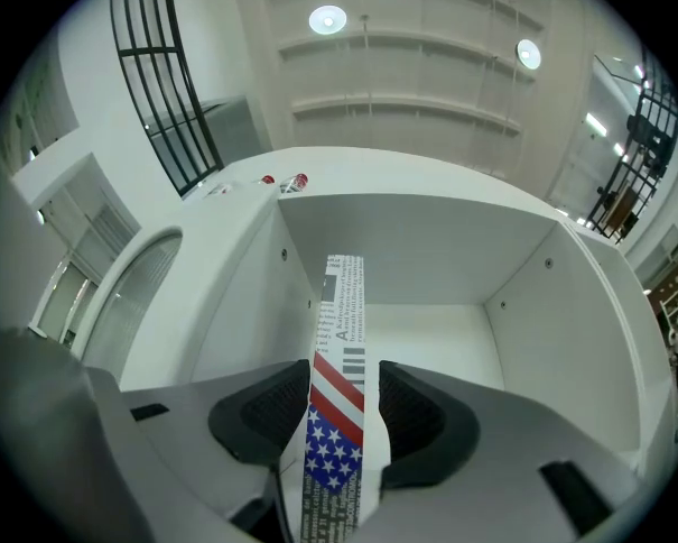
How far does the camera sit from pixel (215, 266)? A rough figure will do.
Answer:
4 inches.
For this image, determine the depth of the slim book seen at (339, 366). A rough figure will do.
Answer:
5 inches.
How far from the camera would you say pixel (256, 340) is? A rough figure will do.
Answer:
6 inches.
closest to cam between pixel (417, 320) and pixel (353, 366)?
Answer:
Pixel (353, 366).
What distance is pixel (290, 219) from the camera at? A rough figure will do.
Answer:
8 inches.
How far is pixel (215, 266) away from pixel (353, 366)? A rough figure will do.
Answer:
5 inches.
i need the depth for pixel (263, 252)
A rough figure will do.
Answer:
6 inches.
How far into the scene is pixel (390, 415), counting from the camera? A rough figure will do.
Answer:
3 inches.
